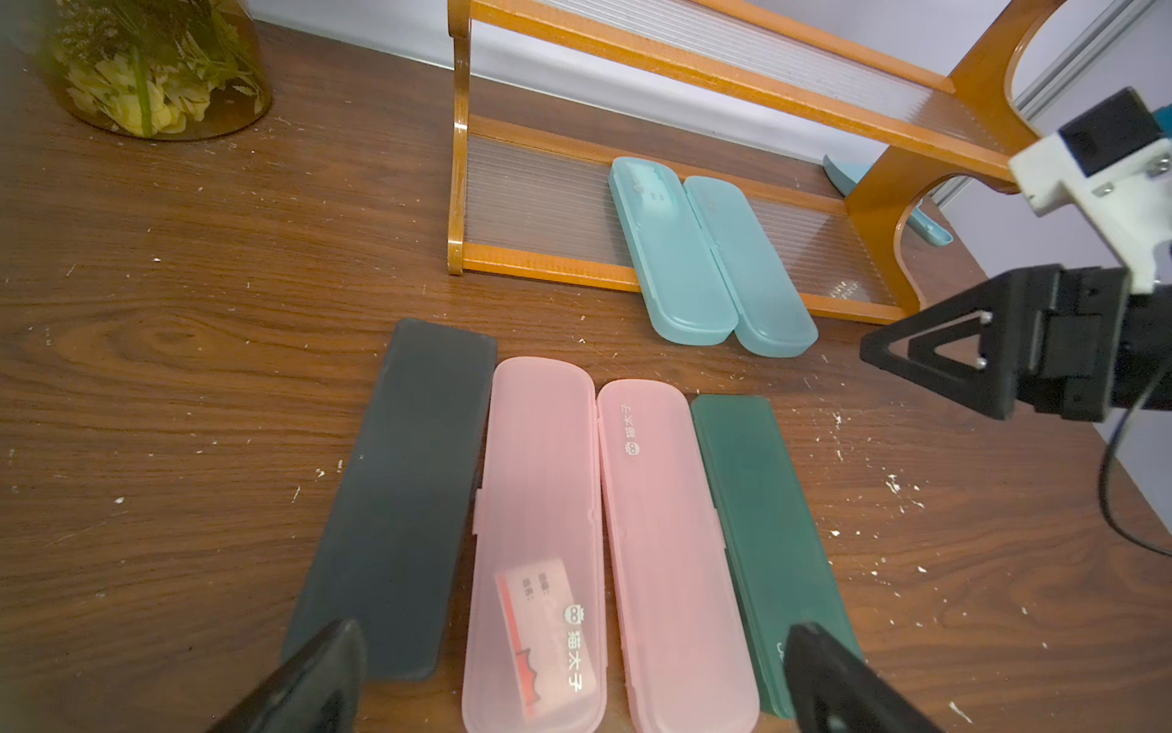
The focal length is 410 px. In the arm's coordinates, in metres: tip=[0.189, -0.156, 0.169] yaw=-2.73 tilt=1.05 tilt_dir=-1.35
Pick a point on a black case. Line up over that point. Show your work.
Black case: at (405, 482)
Going straight down, the gripper lands at: (501, 646)
Error right in the image ≈ -0.060 m
Error up in the image ≈ 0.072 m
Image right, in the arm's axes = (cos(yaw), sin(yaw)) = (cos(-2.73), sin(-2.73)) = (-0.916, -0.400)
Image up, in the arm's axes = (-sin(yaw), cos(yaw)) = (0.400, -0.916)
Move = error right × image right + error up × image up = -0.060 × (-0.916, -0.400) + 0.072 × (0.400, -0.916) = (0.084, -0.042) m
New position = tip + move = (0.189, -0.156) + (0.084, -0.042) = (0.273, -0.198) m
Length of the move = √(0.084² + (-0.042)²) = 0.094 m
Already lined up (within 0.02 m)? 0.094 ≥ 0.02, so no
